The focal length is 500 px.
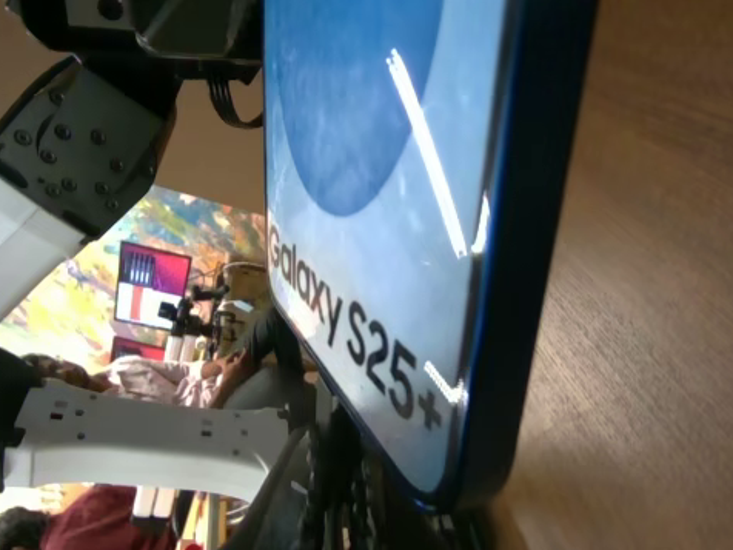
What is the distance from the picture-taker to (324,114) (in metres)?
0.07

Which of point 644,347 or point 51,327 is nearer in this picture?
point 644,347

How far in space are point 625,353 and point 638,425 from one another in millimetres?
45

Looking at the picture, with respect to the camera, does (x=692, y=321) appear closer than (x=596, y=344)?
Yes

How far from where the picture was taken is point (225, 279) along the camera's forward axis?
227.3 centimetres

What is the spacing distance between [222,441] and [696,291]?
33.2 cm

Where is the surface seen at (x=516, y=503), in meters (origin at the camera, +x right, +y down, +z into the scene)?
(0.115, 0.175, 0.390)

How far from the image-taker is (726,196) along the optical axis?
11.51 inches

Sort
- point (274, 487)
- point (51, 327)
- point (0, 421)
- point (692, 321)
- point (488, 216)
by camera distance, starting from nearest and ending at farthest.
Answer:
point (488, 216), point (274, 487), point (692, 321), point (0, 421), point (51, 327)

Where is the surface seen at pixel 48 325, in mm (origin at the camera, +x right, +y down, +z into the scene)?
(-1642, 262, 2487)

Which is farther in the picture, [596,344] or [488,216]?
[596,344]

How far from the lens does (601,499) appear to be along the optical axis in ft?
1.06

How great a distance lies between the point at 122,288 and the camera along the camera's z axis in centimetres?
234.6

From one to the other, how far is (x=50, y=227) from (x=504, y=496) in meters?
0.37

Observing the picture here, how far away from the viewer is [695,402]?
0.932 ft

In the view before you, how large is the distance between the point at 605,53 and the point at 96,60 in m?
0.38

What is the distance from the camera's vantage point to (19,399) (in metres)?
0.33

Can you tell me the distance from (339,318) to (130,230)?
8.503 feet

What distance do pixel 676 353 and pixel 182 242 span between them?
2429 mm

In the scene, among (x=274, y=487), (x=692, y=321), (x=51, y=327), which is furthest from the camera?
(x=51, y=327)

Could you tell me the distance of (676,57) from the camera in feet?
1.11

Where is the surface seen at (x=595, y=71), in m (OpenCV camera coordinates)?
(0.184, -0.164, 0.408)

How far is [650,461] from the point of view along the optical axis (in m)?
0.30
